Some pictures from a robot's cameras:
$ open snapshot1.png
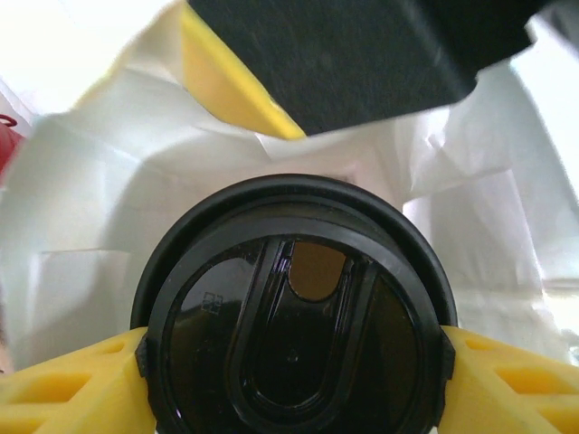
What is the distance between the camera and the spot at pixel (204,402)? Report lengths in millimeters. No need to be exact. About 83 mm
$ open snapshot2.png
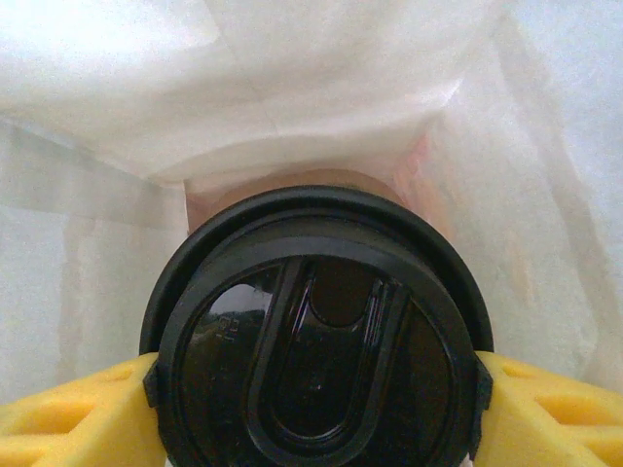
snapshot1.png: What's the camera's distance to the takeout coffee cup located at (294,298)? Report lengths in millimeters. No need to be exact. About 86 mm
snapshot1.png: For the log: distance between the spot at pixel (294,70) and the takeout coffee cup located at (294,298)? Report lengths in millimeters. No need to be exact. About 51 mm
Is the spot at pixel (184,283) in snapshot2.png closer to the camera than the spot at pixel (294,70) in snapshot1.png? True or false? False
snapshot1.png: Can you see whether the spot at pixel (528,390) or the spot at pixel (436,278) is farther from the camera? The spot at pixel (436,278)
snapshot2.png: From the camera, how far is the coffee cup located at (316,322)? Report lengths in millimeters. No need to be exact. About 80 mm
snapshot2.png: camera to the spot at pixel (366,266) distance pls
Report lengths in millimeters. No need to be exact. About 75 mm
